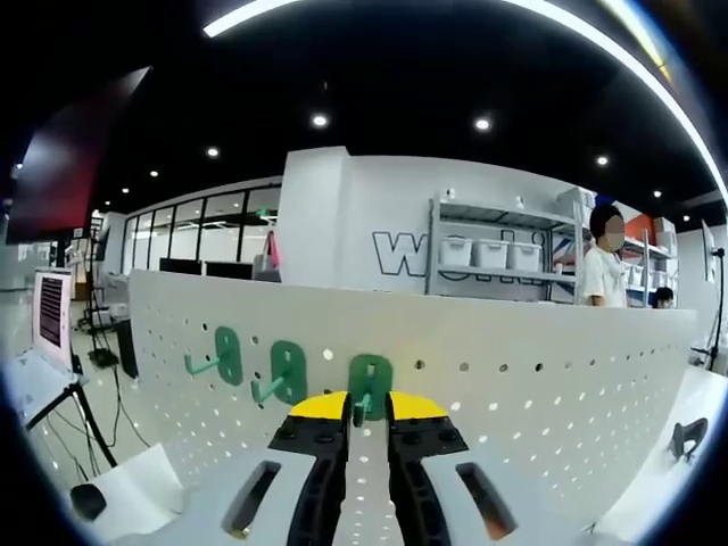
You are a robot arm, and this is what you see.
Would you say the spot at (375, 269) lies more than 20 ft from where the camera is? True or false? false
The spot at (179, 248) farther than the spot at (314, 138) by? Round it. Roughly 3 ft farther from the camera.
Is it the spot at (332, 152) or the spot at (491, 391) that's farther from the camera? The spot at (332, 152) is more distant.
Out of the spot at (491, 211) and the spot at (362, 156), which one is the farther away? The spot at (362, 156), I'd say.
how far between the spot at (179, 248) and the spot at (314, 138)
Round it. Roughly 11 ft.
